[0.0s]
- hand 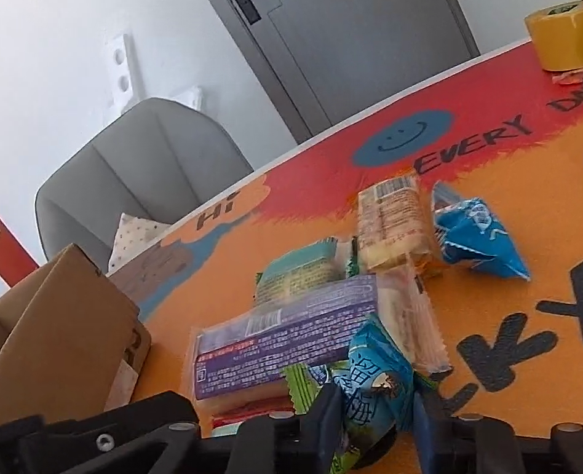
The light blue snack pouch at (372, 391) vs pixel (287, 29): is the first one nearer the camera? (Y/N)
Y
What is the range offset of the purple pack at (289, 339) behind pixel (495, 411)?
Approx. 2.1 inches
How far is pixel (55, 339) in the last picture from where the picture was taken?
Approx. 10.0 inches
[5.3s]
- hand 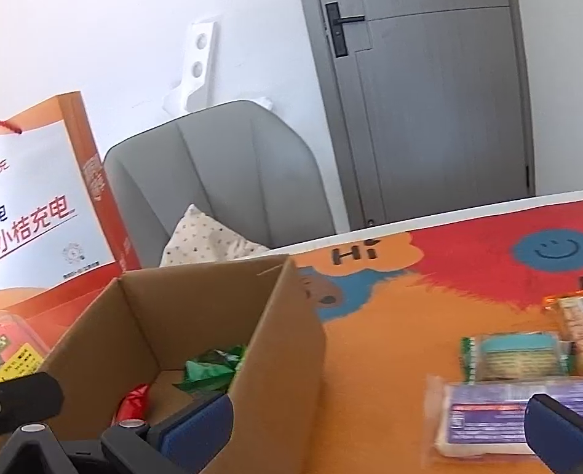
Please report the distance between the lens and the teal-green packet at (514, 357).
Approx. 10.4 inches
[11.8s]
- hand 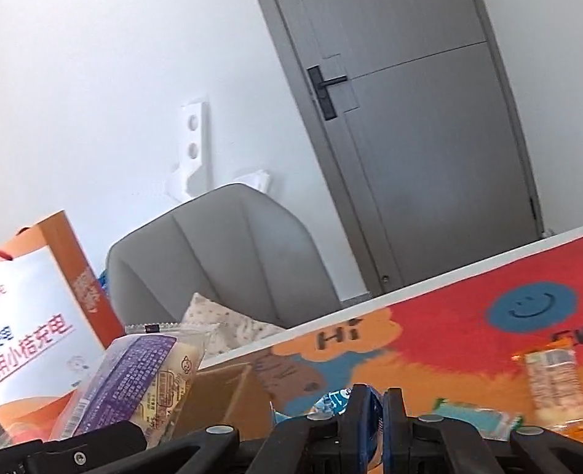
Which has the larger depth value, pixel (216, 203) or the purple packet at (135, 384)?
Pixel (216, 203)
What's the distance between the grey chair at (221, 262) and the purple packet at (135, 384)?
Approx. 32.3 inches
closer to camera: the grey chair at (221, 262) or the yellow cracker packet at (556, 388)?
The yellow cracker packet
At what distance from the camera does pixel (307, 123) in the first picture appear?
Approx. 75.2 inches
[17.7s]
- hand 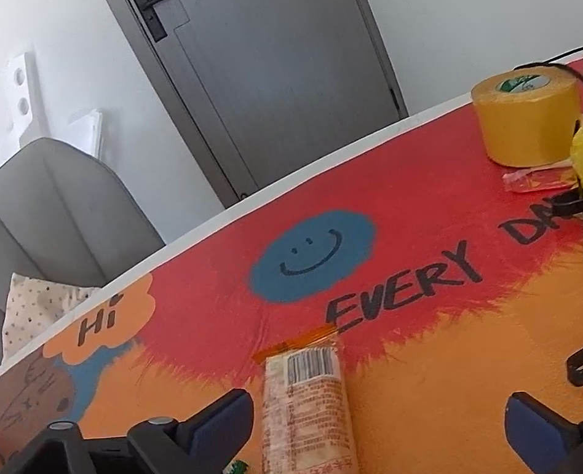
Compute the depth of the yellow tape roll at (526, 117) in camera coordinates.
Approx. 10.3 inches
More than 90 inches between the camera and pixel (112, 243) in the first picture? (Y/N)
N
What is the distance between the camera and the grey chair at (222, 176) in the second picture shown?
Approx. 38.6 inches
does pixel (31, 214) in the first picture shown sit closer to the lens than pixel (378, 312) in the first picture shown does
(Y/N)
N
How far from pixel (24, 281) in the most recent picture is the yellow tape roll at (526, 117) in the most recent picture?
Approx. 33.2 inches
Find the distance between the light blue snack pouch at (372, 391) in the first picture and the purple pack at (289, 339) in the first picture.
Approx. 2.9 inches
